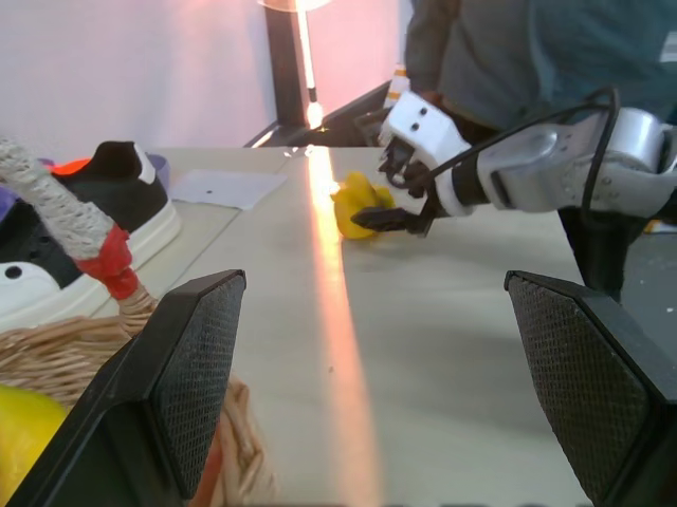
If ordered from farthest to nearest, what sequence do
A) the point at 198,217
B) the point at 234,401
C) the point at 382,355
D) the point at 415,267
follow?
the point at 198,217 > the point at 415,267 > the point at 382,355 > the point at 234,401

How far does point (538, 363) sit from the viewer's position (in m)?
0.088

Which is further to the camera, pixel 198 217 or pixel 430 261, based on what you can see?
pixel 198 217

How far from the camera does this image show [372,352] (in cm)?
31.4

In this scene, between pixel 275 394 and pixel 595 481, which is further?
pixel 275 394

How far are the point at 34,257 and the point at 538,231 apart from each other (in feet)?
1.580

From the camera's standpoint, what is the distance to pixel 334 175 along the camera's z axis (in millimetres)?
620

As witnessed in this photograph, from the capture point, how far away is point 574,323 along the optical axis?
0.242 feet

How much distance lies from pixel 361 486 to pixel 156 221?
0.357m

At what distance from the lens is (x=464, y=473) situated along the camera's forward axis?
23.0cm

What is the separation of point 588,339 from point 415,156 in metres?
0.286

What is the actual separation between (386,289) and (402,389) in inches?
4.38

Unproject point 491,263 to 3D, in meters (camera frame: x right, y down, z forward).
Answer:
(0.145, 0.006, 0.394)

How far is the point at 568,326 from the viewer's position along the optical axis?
0.076 meters

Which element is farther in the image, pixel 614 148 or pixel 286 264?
pixel 286 264

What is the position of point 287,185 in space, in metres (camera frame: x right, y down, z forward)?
(-0.072, -0.103, 0.600)

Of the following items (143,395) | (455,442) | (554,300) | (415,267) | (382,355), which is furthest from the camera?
(415,267)

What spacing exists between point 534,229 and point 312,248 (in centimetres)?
24.1

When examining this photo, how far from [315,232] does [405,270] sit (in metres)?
0.125

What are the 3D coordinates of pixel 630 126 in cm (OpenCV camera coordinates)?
(19.2, -8.6, 27.0)

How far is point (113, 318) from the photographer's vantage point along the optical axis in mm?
213

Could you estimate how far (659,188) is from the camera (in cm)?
26.4

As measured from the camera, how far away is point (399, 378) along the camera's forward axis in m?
0.290
